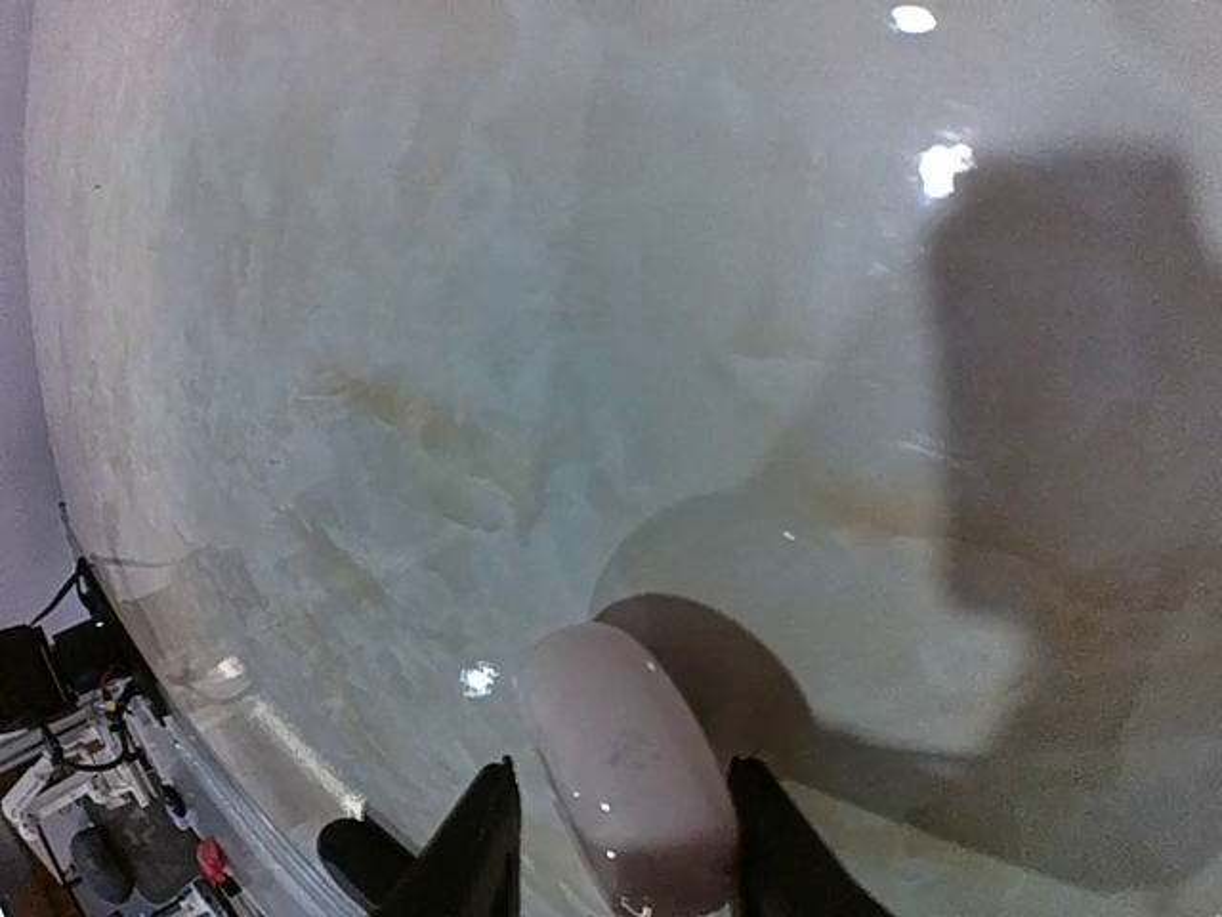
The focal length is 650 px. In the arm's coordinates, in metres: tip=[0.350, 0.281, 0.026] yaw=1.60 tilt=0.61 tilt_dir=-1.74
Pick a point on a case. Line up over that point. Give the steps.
Case: pixel (632, 763)
Going straight down, the gripper lands at: (675, 732)
Error right in the image ~ 0.008 m, ignoring height (the point only appears left of the landing spot because of the viewpoint)
Error up in the image ~ 0.019 m, ignoring height (the point only appears below the landing spot because of the viewpoint)
Image right, in the arm's axes = (cos(yaw), sin(yaw)) = (cos(1.60), sin(1.60)) = (-0.029, 1.000)
Image up, in the arm's axes = (-sin(yaw), cos(yaw)) = (-1.000, -0.029)
Move = error right * image right + error up * image up = 0.008 * (-0.029, 1.000) + 0.019 * (-1.000, -0.029) = (-0.019, 0.007) m
Goal = tip + move = (0.350, 0.281) + (-0.019, 0.007) = (0.331, 0.288) m
Distance to move = sqrt((-0.019)**2 + 0.007**2) = 0.02025 m
Lined up before the move (within 0.02 m)? 0.02025 >= 0.02, so no
